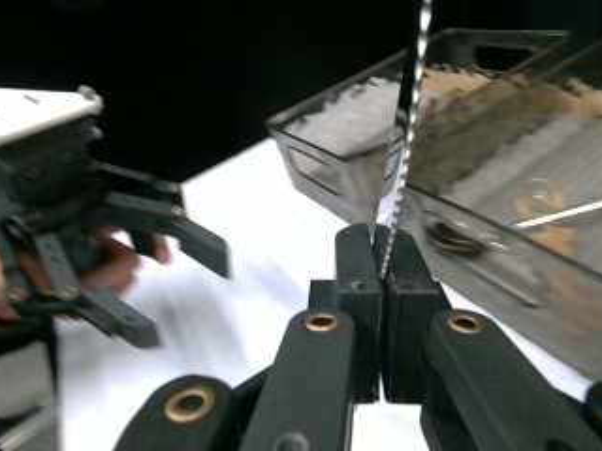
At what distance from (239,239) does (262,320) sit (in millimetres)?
115

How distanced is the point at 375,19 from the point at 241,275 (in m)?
0.945

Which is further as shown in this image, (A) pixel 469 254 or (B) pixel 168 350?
(B) pixel 168 350

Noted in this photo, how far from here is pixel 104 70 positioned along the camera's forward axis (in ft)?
2.689

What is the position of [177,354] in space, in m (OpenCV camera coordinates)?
(-0.092, 0.097, 0.312)

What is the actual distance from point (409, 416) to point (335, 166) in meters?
0.183

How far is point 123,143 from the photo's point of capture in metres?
0.889

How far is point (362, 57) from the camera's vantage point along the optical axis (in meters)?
1.083

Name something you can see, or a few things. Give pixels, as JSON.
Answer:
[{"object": "serrated metal blade", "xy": [405, 123]}]

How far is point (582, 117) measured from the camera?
0.354 m

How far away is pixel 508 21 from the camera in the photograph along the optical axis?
119.5cm

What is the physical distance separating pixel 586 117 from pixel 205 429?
1.409 ft

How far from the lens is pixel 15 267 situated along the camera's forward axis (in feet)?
0.715

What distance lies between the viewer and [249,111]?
39.22 inches

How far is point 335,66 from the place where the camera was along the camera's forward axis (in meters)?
1.054

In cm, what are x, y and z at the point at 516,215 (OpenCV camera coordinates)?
(16.6, -0.8, 30.2)

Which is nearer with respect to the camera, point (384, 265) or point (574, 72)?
point (384, 265)

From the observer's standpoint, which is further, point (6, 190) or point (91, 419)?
point (91, 419)
